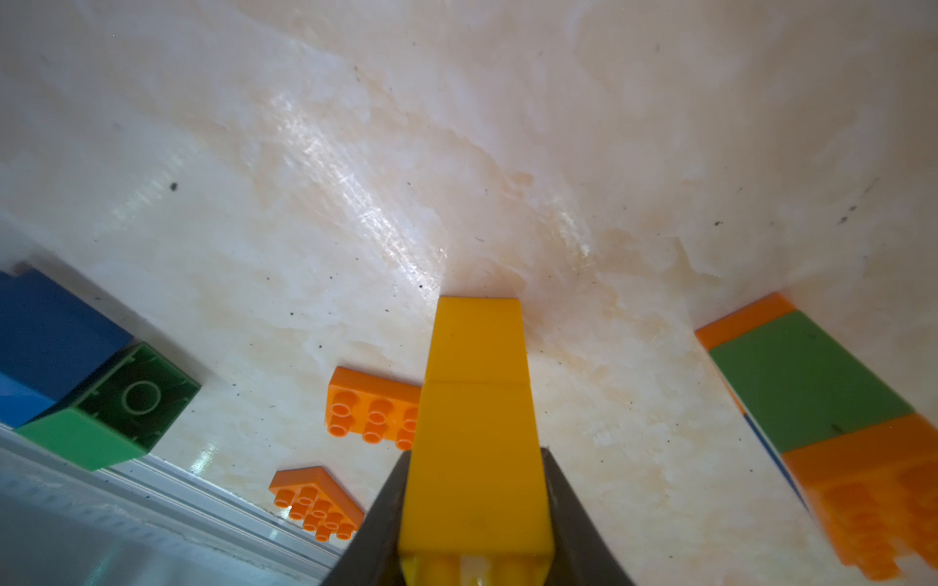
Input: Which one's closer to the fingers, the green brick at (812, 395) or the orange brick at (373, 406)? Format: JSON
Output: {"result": "orange brick"}
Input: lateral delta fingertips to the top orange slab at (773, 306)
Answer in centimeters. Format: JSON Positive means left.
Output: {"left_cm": -11.3}
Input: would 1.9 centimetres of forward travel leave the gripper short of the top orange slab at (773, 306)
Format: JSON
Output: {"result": true}
